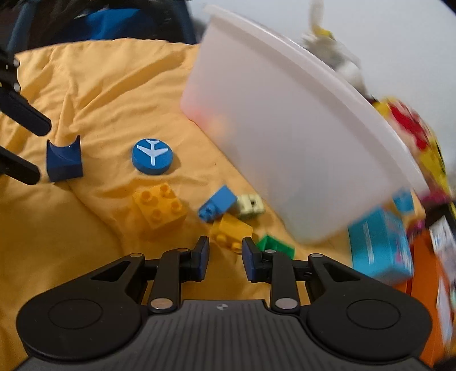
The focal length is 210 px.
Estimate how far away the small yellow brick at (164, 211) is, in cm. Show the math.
Real size ≈ 3.5 cm
Endpoints: (149, 188), (174, 227)
Size in pixels = sqrt((174 - 149)^2 + (227 - 188)^2) = 46 px
Depth = focal length * real size / size in pixels = 210 * 3.5 / 46 = 16.0 cm
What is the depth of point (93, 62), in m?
0.234
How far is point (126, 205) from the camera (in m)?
0.153
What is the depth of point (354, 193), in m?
0.152
